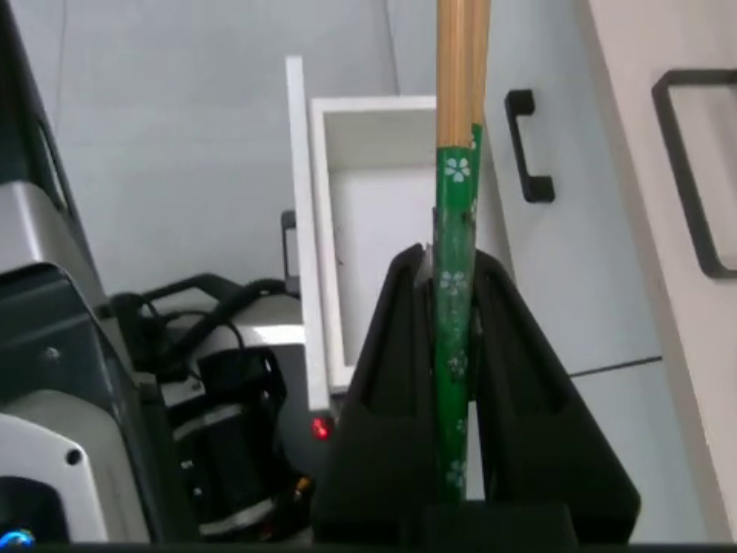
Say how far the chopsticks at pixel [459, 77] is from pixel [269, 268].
95.6 centimeters
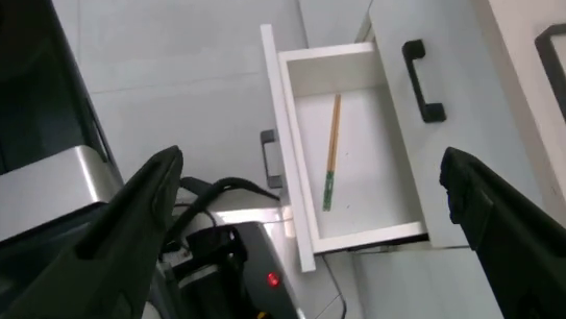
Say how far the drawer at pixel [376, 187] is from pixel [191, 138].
61.4 centimeters
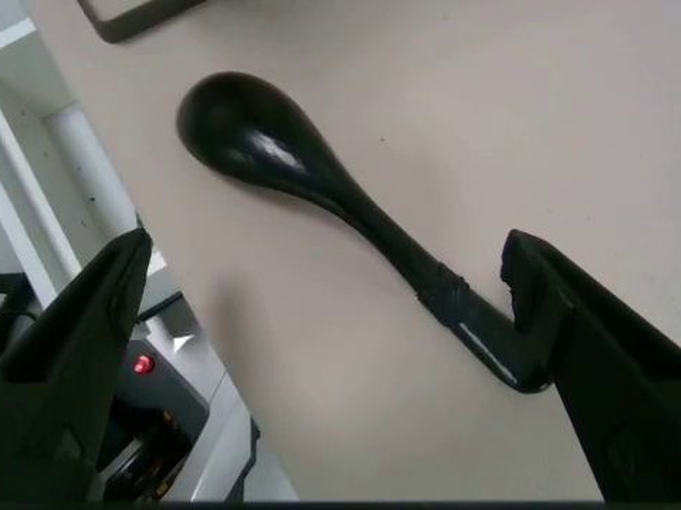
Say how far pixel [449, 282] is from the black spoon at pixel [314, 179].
5.8 centimeters
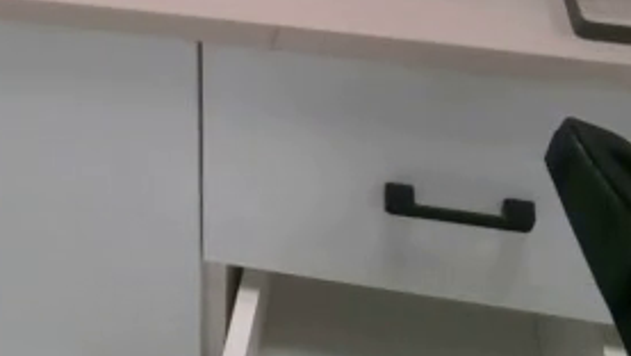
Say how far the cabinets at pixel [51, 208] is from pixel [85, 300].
11.0 centimeters
